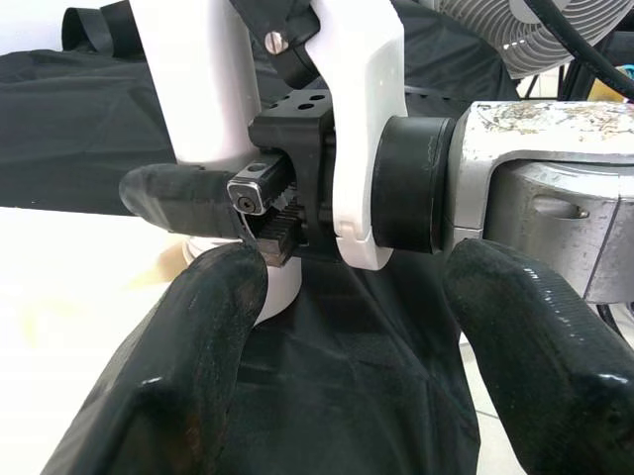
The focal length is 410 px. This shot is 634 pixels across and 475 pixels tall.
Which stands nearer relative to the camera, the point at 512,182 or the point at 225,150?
the point at 512,182

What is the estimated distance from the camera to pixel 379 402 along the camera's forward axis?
0.166 m

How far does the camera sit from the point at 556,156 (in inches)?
3.61

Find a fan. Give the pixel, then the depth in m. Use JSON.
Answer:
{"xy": [505, 41], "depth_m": 0.481}

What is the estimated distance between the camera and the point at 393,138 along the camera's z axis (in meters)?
0.114

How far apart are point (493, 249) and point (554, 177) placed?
2.5 cm

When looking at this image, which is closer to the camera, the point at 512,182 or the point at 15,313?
the point at 512,182

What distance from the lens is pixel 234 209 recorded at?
4.90 inches

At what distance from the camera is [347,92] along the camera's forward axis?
0.337 ft

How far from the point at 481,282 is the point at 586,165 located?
0.125 ft

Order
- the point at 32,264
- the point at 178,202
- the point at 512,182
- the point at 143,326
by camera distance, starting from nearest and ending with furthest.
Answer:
the point at 143,326 < the point at 512,182 < the point at 178,202 < the point at 32,264

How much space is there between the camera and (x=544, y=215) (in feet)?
0.304

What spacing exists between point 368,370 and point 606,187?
121mm

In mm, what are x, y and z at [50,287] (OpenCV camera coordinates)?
(-126, 23, 185)

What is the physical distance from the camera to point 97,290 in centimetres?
18.5

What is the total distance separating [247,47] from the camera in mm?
135

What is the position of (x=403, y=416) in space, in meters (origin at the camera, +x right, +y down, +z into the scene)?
(0.033, 0.072, 0.162)

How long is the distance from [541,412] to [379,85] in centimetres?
8.5
